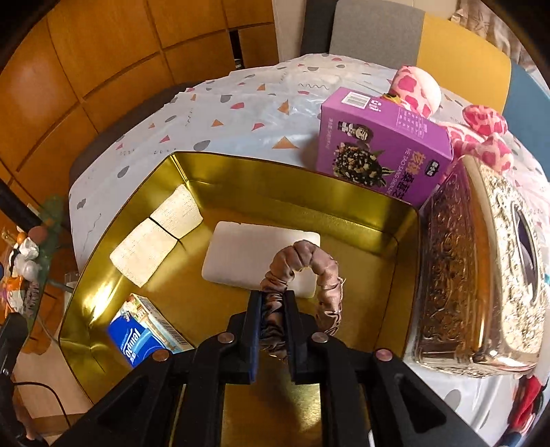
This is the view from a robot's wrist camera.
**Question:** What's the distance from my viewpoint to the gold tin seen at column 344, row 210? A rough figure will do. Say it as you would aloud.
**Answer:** eight inches

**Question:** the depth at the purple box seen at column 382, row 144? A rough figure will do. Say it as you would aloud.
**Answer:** six inches

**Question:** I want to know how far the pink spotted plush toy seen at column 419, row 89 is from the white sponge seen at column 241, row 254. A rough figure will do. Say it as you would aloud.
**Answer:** eleven inches

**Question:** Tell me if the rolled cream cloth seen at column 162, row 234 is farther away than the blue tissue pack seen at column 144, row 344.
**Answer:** yes

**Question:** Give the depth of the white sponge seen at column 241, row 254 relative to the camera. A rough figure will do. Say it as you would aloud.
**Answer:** seven inches

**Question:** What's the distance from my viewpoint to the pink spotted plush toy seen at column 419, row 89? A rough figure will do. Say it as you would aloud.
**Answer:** six inches

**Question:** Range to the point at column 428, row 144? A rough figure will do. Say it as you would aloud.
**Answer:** five inches

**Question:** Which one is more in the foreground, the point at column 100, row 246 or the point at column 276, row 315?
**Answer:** the point at column 276, row 315

